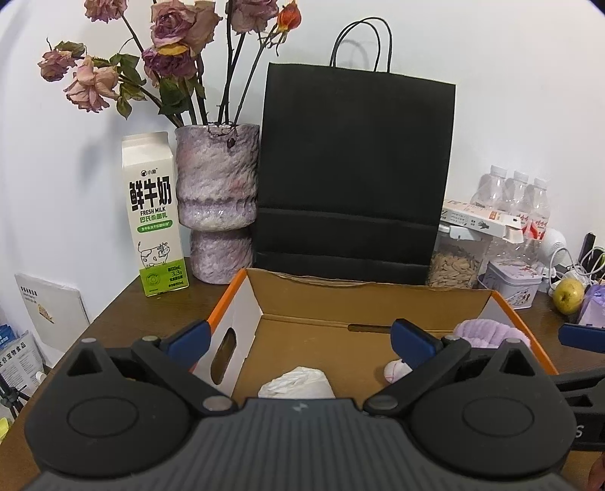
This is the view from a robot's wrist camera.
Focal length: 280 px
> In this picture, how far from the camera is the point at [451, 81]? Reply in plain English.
That's 0.375 m.
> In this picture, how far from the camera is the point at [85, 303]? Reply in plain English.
That's 0.631 m.
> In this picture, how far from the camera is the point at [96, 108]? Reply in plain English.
That's 0.234 m.
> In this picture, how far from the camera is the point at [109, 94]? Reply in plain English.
That's 0.238 m.
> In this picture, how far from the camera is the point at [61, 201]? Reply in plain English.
That's 0.509 m.
